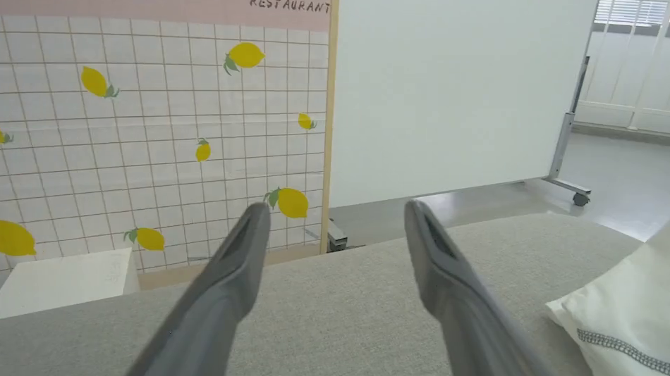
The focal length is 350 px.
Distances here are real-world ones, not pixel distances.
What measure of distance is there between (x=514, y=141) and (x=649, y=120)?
2.112m

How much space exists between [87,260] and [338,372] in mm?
707

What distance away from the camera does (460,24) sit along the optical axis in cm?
113.1

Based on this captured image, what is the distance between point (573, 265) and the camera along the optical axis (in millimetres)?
401

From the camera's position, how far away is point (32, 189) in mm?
636

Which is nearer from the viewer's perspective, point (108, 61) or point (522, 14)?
point (108, 61)

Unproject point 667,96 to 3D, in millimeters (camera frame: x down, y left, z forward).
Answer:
(-693, -2520, 2587)

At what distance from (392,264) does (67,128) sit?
653 millimetres

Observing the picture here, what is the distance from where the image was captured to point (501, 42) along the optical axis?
1228mm

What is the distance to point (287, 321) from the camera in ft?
0.935

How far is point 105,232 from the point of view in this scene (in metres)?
0.724

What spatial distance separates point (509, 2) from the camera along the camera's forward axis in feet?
3.883

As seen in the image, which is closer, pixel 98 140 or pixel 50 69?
pixel 50 69

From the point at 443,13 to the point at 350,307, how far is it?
1.077 metres

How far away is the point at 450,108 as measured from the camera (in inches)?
48.86

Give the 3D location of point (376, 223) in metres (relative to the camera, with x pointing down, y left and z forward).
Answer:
(0.127, -0.148, 1.272)

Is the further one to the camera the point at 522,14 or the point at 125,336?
the point at 522,14

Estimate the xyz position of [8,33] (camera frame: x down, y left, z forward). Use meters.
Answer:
(-0.262, 0.551, 0.538)

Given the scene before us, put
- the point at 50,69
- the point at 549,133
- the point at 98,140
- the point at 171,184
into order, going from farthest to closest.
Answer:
the point at 549,133 → the point at 171,184 → the point at 98,140 → the point at 50,69

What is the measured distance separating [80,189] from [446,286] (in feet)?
2.625

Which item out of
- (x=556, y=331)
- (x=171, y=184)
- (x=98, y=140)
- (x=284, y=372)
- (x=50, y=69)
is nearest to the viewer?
(x=284, y=372)

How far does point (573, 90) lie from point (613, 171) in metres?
0.907

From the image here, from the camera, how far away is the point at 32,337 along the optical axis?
0.256 metres
